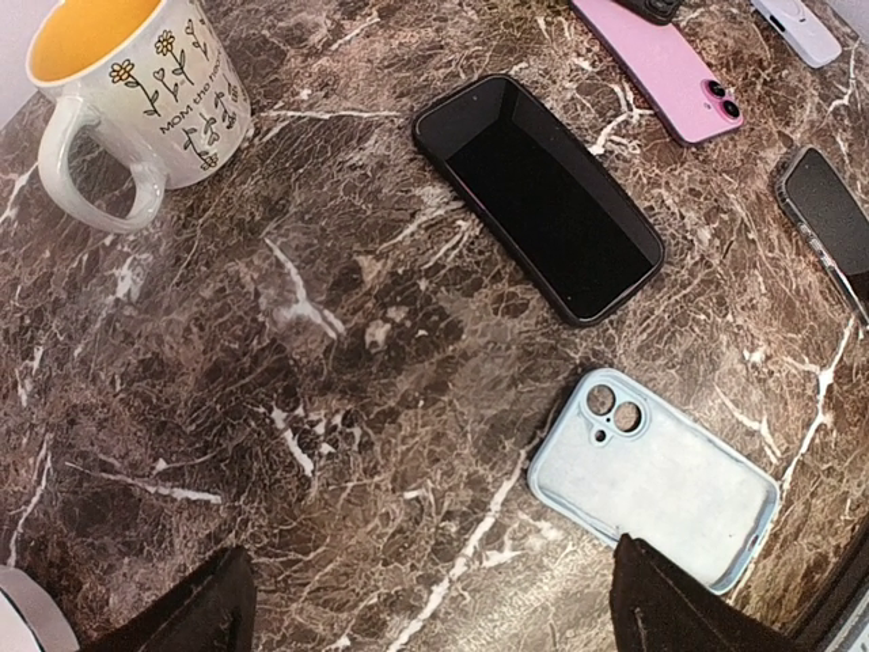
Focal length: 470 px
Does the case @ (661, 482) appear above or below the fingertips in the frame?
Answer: above
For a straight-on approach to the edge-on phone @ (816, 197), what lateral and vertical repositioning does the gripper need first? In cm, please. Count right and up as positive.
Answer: [+27.3, +7.4]
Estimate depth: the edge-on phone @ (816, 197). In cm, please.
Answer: 23.8
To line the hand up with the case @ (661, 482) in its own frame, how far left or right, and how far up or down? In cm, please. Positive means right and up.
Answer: [+12.4, -7.7]
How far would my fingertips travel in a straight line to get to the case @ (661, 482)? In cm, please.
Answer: 17.9
